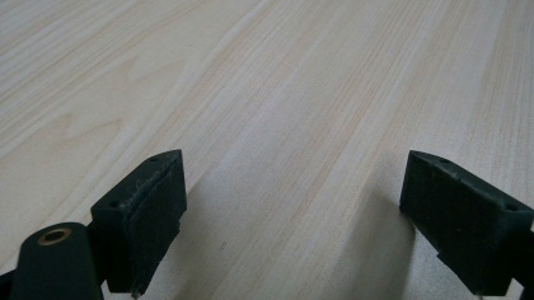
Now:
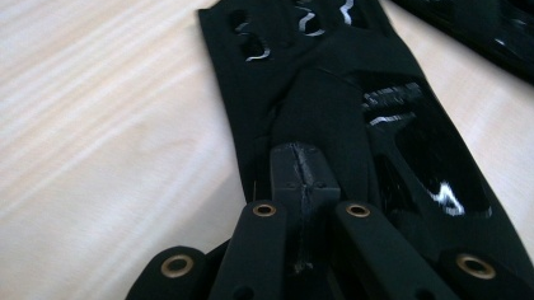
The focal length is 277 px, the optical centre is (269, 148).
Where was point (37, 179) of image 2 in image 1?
out of view
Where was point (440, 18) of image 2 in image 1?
out of view
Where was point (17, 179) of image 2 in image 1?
out of view
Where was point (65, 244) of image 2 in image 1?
out of view
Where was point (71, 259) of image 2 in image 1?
out of view
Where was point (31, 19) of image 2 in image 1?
out of view
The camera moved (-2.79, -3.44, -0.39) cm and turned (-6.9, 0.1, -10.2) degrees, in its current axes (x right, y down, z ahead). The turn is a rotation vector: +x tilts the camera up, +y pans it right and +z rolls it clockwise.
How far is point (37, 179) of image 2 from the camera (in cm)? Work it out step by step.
Same point in image 1: out of view, so can't triangulate
Estimated depth ≈ 11.1 cm
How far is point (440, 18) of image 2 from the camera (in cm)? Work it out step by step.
Same point in image 1: out of view, so can't triangulate
Estimated depth ≈ 15.2 cm
